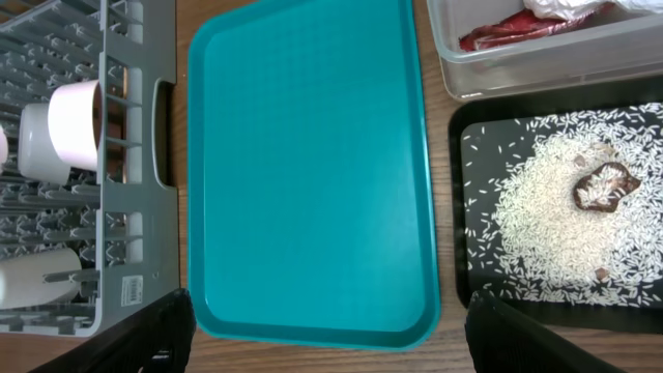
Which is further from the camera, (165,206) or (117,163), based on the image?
(165,206)

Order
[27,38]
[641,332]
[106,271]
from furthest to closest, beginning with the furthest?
[27,38]
[106,271]
[641,332]

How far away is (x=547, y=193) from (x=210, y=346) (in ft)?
1.353

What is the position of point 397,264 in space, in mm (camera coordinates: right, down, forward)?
(70, 81, 342)

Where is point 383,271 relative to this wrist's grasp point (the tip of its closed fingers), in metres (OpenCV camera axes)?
(0.057, 0.055, 0.252)

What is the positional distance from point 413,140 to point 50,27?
20.82 inches

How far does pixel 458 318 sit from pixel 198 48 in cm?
46.1

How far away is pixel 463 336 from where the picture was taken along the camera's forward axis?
314mm

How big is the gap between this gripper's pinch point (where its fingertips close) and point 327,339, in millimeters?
289

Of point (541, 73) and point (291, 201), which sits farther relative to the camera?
point (291, 201)

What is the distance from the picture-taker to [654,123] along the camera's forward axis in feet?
0.904

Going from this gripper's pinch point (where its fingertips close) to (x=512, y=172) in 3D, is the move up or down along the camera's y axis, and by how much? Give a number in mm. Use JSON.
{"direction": "up", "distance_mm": 47}

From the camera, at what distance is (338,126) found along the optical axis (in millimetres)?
382

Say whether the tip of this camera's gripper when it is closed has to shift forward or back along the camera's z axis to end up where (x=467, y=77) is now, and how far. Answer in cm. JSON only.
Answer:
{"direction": "forward", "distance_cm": 18.2}

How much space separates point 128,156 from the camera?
1.351 ft

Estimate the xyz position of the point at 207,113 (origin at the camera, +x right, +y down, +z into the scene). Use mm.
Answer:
(-164, -97, 456)

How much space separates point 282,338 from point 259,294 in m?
0.057

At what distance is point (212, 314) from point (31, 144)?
1.009 feet

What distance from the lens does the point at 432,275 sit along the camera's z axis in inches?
12.53

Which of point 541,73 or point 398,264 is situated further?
point 398,264

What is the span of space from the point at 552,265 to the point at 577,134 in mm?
118

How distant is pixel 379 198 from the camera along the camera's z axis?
0.356 metres

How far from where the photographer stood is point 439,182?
0.335 metres

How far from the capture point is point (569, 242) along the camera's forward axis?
288mm

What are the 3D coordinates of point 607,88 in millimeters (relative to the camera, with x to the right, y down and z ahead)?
(234, -81, 279)

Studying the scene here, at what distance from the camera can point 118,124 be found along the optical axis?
1.336 feet

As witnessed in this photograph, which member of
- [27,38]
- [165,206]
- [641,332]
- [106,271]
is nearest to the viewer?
[641,332]
